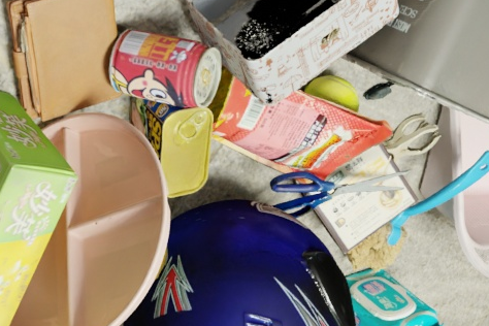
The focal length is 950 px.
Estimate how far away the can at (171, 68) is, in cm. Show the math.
Endpoints: (109, 58), (220, 81)
Actual size ≈ 11.1 cm
Size in the image = √((220 − 109)² + (81 − 58)²) = 113 px
Depth = focal length × actual size / size in the image = 950 × 11.1 / 113 = 93.3 cm
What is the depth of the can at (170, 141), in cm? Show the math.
Endpoints: (170, 106), (170, 198)
Actual size ≈ 9.5 cm
Size in the image = 198 − 106 = 92 px
Depth = focal length × actual size / size in the image = 950 × 9.5 / 92 = 98.1 cm
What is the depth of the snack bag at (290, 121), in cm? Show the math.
Endpoints: (221, 77), (387, 138)
Actual size ≈ 19.2 cm
Size in the image = √((387 − 221)² + (138 − 77)²) = 177 px
Depth = focal length × actual size / size in the image = 950 × 19.2 / 177 = 103.1 cm
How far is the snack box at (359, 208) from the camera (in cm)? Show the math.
Endpoints: (321, 223), (397, 166)
Actual size ≈ 11.5 cm
Size in the image = √((397 − 321)² + (223 − 166)²) = 95 px
Depth = focal length × actual size / size in the image = 950 × 11.5 / 95 = 115.0 cm
